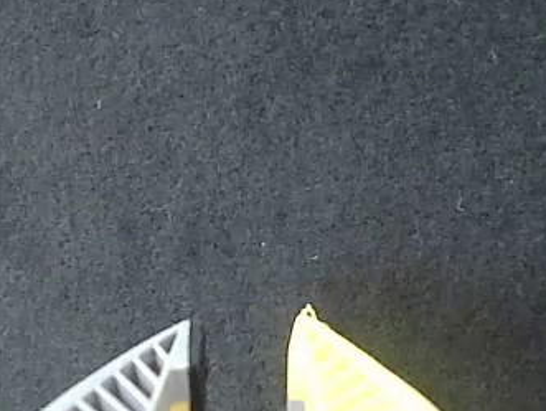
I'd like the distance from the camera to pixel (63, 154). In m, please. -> The camera is 0.186 m from pixel (63, 154).
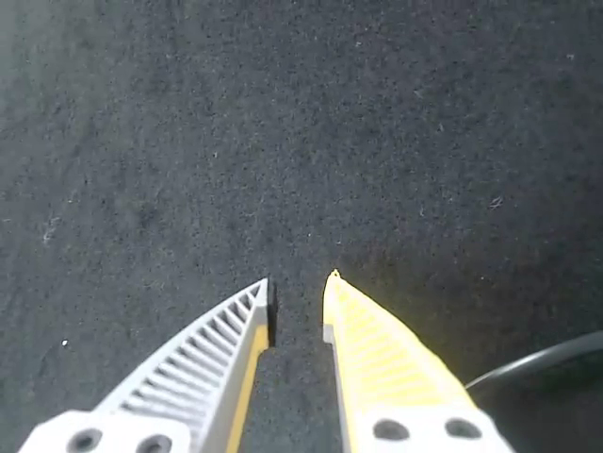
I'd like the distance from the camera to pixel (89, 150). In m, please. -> The camera is 0.213 m from pixel (89, 150).
